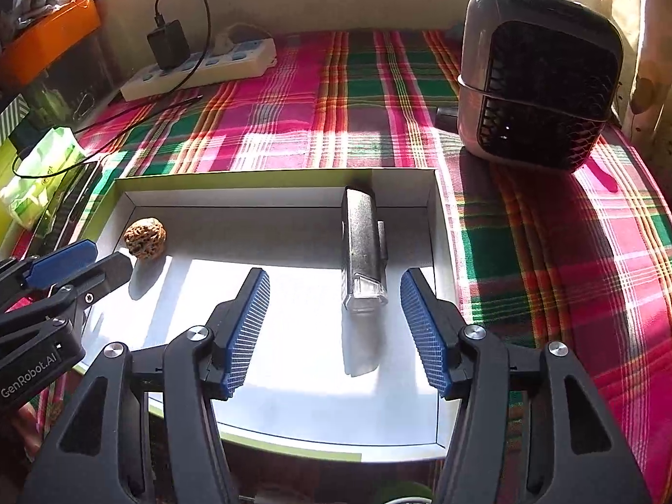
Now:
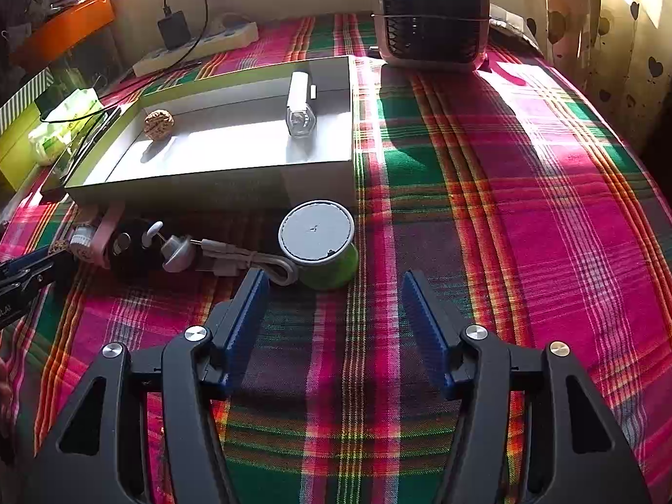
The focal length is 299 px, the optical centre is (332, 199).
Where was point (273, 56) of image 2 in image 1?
[301, 104]
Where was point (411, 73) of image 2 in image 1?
[498, 172]
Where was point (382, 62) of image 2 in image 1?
[459, 145]
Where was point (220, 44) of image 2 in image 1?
[228, 71]
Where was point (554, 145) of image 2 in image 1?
[643, 304]
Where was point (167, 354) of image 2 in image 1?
on the gripper
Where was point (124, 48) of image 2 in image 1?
[115, 57]
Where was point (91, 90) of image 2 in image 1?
[68, 129]
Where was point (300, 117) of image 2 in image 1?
[367, 302]
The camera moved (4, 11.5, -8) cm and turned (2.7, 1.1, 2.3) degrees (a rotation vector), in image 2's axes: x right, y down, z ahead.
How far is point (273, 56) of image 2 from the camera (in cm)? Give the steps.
Match in image 1: (301, 104)
Lens distortion: too large to triangulate
Estimated depth ≈ 36.7 cm
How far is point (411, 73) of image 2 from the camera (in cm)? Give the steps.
Match in image 1: (498, 172)
Lens distortion: too large to triangulate
Estimated depth ≈ 28.3 cm
